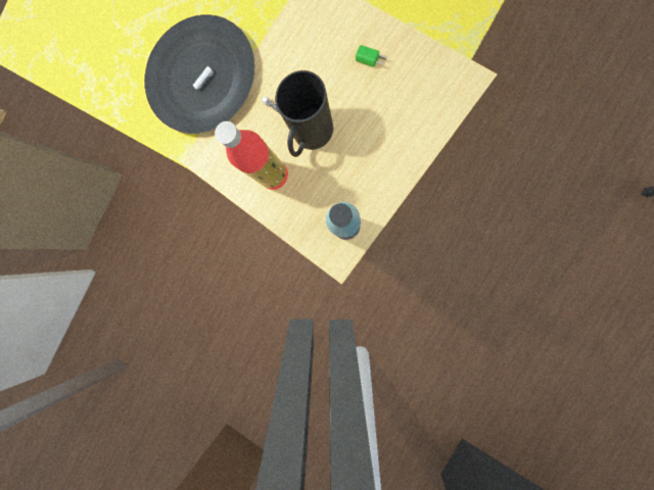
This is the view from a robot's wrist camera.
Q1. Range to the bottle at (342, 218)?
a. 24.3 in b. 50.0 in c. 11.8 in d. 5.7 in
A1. c

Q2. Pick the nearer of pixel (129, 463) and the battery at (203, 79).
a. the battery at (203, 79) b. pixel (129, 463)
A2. a

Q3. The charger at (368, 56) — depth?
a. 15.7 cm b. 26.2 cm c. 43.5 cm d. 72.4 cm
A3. c

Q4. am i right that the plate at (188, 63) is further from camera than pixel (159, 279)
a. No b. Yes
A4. a

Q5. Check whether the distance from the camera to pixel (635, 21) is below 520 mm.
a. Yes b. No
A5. b

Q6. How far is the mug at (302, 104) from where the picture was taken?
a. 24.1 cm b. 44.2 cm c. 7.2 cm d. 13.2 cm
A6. b

